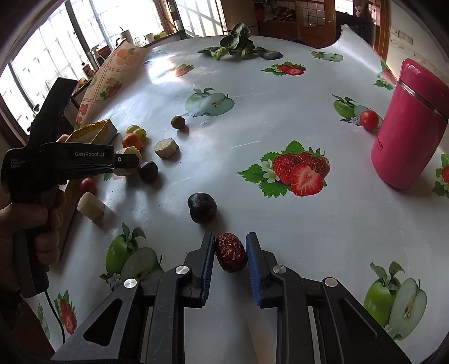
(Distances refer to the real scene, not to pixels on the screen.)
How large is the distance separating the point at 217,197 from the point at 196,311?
0.351ft

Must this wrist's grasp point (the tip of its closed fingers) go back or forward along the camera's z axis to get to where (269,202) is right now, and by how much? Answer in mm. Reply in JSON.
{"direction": "forward", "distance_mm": 24}

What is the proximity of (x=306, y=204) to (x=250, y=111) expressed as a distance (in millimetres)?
166

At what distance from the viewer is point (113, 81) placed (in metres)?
0.386

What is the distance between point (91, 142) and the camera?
240mm

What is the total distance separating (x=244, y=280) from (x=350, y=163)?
162 millimetres

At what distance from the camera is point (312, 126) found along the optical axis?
0.195 m

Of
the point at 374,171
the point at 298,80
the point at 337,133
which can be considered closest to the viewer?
the point at 374,171

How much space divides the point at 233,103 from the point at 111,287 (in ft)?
1.004

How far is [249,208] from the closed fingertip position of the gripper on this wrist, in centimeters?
3.8

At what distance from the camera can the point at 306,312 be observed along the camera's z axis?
4.8 centimetres

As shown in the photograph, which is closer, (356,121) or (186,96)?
(356,121)

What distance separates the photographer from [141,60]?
1.306ft

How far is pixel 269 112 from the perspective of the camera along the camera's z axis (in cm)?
22.7

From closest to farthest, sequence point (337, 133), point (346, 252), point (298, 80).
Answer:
point (346, 252) < point (337, 133) < point (298, 80)

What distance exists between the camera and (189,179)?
0.191m

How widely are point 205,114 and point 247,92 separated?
0.280 ft

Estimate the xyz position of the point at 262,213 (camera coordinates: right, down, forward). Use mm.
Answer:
(30, 18, 149)

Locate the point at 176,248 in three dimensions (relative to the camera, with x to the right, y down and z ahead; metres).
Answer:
(-0.049, 0.051, 0.148)

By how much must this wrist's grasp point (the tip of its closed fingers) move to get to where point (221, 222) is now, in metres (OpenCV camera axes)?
(-0.008, -0.010, 0.024)

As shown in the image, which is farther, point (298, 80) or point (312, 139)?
point (298, 80)

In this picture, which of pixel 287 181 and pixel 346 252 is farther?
pixel 287 181

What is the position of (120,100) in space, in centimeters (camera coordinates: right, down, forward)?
(-29.7, -25.2, 35.4)

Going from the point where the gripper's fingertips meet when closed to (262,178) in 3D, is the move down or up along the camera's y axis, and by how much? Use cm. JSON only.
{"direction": "up", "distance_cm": 5.1}

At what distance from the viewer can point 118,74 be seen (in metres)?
0.385

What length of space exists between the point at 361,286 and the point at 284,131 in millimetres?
190

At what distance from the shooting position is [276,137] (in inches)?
7.73
